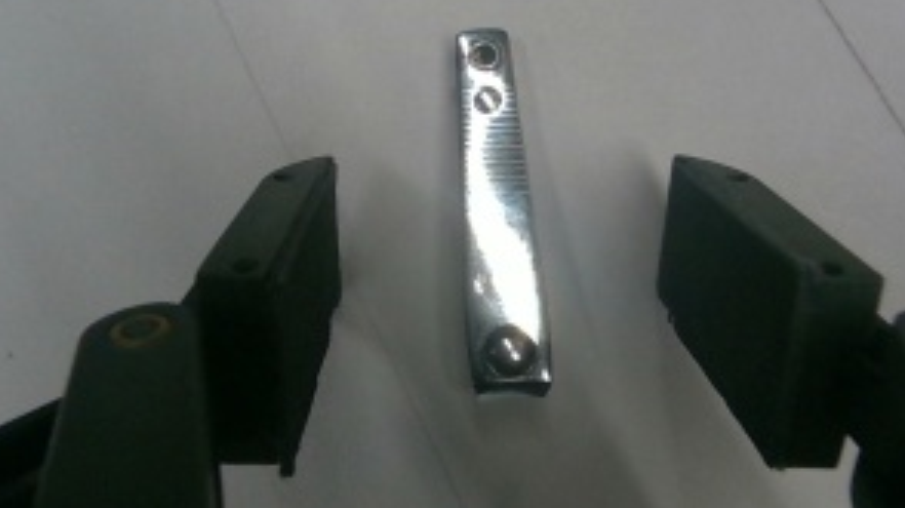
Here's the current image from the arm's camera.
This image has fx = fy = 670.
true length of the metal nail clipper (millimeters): 57
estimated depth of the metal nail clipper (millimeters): 102
